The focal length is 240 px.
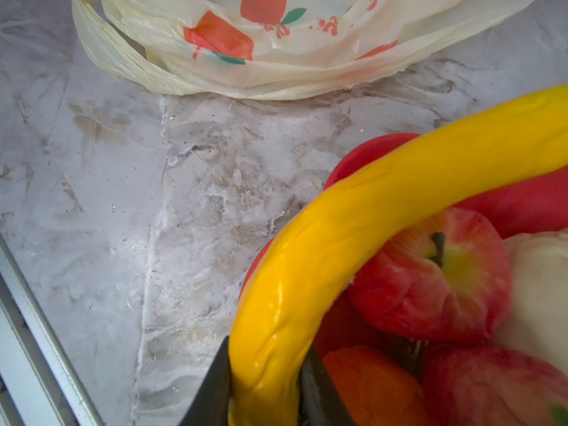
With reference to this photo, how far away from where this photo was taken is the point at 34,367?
6.11 inches

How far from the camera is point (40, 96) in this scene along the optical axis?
0.19m

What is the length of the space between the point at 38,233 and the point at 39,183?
3.8 centimetres

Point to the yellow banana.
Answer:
(391, 199)

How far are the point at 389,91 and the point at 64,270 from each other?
0.29m

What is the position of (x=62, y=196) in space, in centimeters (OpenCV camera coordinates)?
(-17.7, -1.2, 17.7)

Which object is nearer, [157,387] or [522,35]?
[157,387]

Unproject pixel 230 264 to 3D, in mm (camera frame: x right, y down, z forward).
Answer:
(-39, 35, 172)

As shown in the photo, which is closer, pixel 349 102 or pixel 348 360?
pixel 348 360

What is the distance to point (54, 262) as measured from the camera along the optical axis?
6.61 inches

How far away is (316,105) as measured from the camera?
7.81 inches

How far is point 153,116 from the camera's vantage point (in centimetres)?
19.2

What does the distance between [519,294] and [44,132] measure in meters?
0.33

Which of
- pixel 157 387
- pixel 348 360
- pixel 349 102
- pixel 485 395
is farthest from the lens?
pixel 349 102

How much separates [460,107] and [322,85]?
11.7cm

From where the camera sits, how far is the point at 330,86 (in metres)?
0.17

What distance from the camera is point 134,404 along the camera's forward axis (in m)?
0.15

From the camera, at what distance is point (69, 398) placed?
15.3 centimetres
